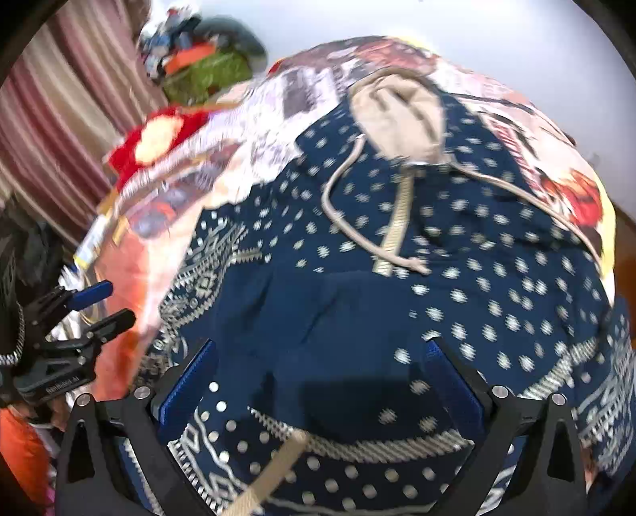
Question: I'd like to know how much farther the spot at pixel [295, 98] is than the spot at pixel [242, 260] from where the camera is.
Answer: 0.184 m.

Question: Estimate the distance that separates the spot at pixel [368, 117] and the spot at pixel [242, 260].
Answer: 0.215 m.

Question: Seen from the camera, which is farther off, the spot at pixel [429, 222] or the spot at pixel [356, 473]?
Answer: The spot at pixel [429, 222].

